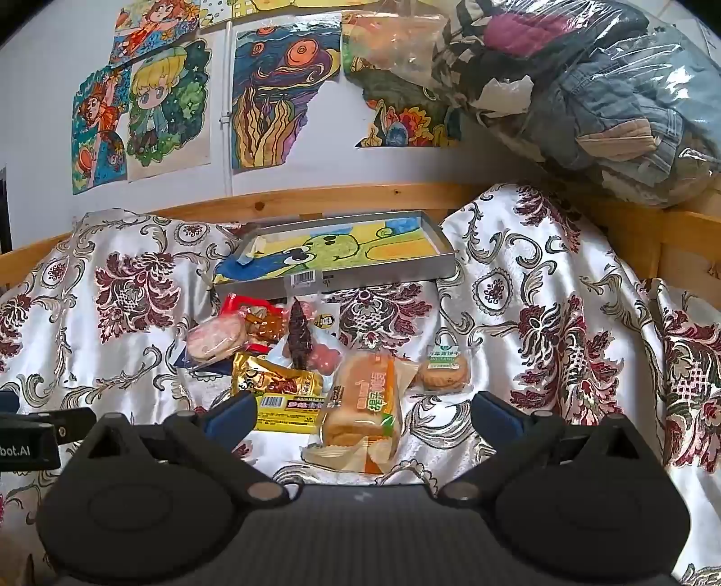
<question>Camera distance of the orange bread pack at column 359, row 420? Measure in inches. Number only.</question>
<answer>8.5</answer>
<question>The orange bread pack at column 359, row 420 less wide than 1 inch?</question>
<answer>no</answer>
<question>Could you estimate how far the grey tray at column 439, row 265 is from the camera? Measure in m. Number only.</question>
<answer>0.450</answer>
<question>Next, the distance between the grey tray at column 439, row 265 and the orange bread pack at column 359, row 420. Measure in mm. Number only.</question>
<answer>292</answer>
